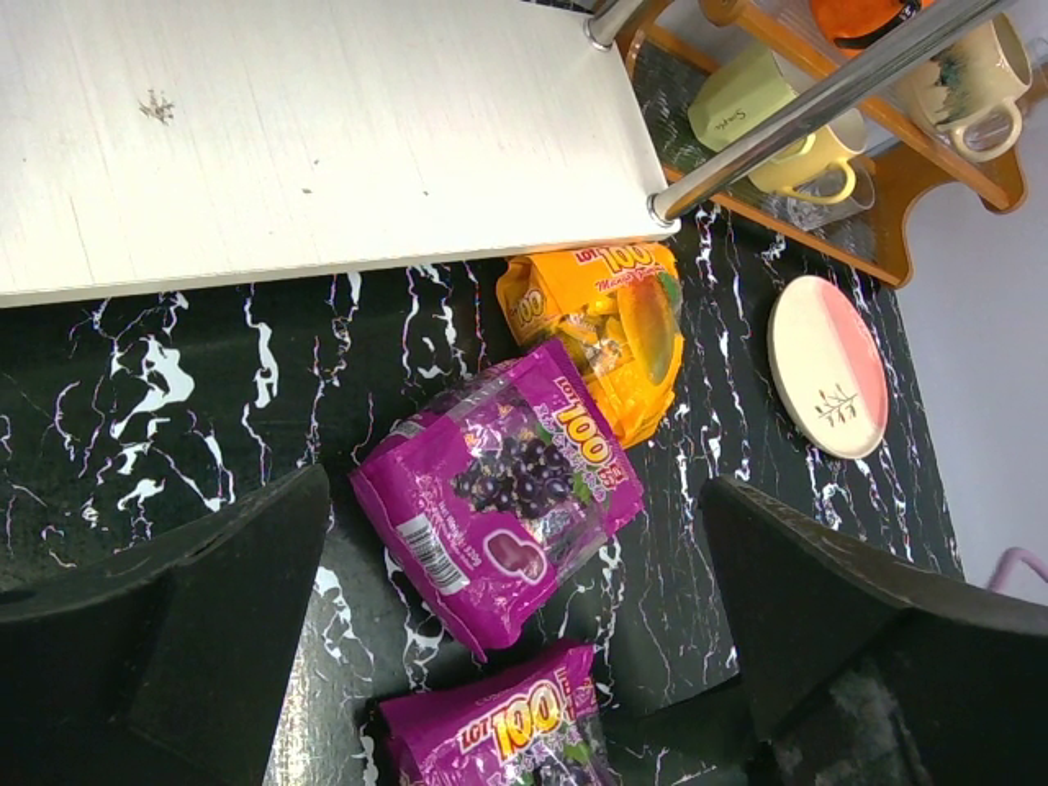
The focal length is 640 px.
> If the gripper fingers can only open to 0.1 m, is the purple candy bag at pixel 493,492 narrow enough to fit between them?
No.
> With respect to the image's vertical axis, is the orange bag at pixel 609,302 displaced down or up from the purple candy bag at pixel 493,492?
Up.
